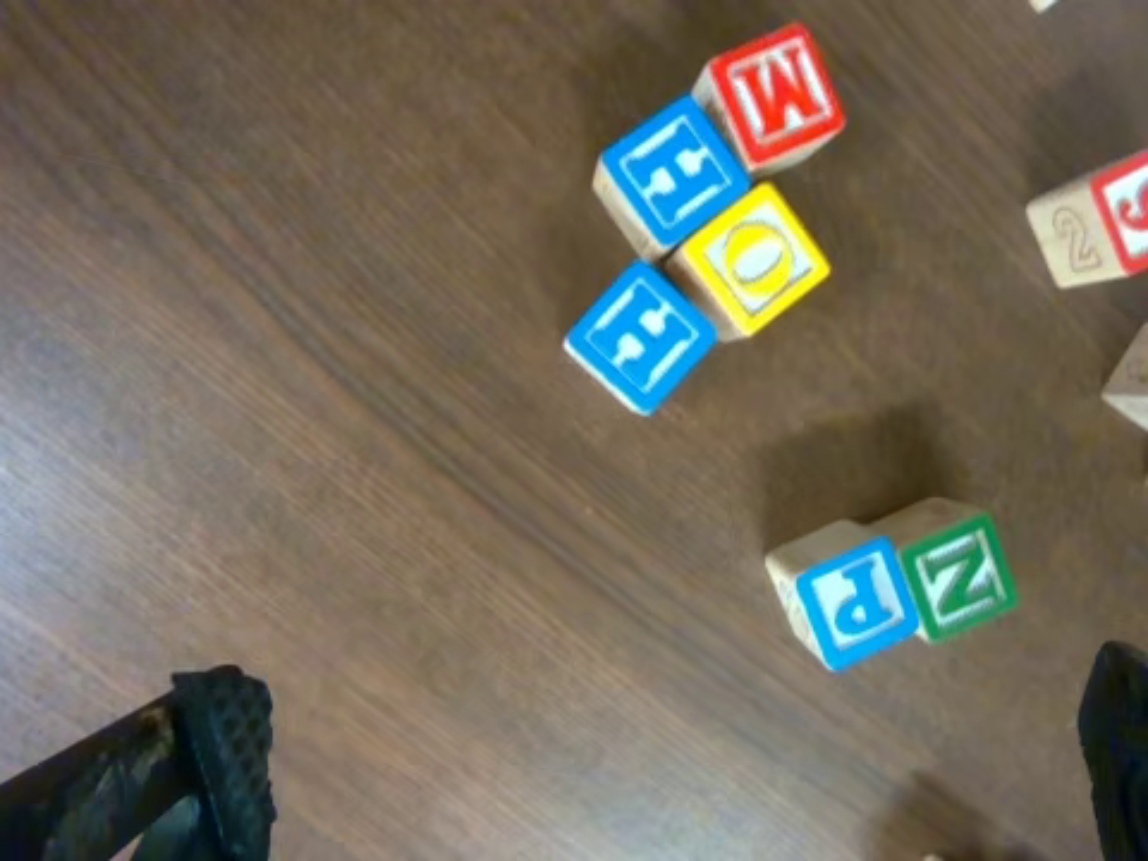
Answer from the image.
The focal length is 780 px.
> Is the blue block located at 859,608's pixel column index in the image lower than the blue-faced cube located at 642,338's?
Options: yes | no
no
> Suppose the planner flips the frame vertically. Which side, left or right, holds the blue block located at 859,608?
Options: left | right
right
